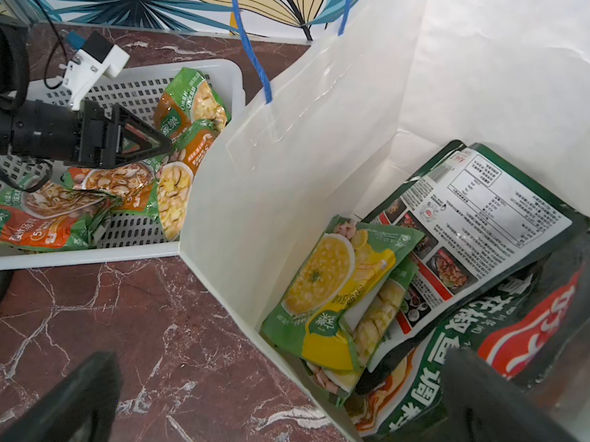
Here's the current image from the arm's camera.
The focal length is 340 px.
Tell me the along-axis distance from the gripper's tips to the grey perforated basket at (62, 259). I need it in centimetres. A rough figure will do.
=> ~22 cm
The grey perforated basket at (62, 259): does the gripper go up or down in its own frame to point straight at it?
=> down
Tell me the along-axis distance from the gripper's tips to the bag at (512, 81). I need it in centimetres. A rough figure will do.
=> ~23 cm
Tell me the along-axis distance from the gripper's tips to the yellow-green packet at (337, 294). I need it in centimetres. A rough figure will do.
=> ~19 cm
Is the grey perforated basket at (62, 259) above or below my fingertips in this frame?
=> above
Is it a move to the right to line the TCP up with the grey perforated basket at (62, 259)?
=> no
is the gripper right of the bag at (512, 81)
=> no
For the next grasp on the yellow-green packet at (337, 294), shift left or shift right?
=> right
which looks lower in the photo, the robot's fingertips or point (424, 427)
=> point (424, 427)
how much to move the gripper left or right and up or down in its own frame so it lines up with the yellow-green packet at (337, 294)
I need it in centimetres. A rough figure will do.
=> 6 cm right / 17 cm down
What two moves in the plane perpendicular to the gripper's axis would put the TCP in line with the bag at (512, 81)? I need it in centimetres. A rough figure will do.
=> 19 cm right / 2 cm up
